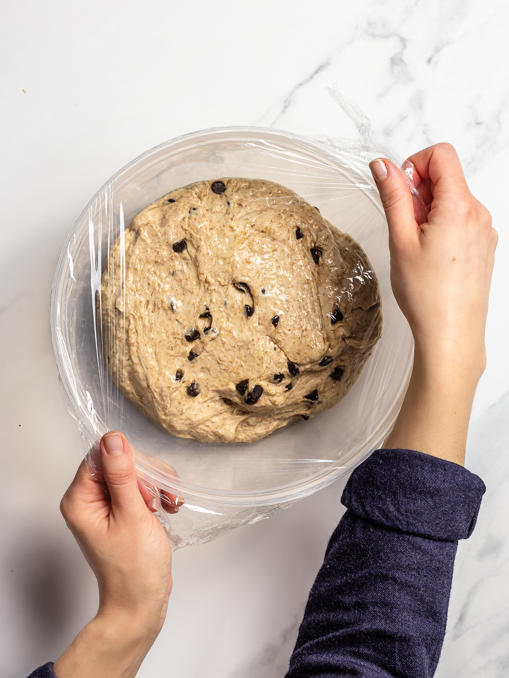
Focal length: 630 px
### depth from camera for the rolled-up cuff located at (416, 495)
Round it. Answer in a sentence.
The estimated depth of the rolled-up cuff located at (416, 495) from the camera is 17 inches.

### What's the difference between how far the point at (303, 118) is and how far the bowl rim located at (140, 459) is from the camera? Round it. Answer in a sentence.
The point at (303, 118) sits deeper in the scene than the bowl rim located at (140, 459), by 3 inches.

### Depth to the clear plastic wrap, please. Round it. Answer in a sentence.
The range from the camera to the clear plastic wrap is 20 inches.

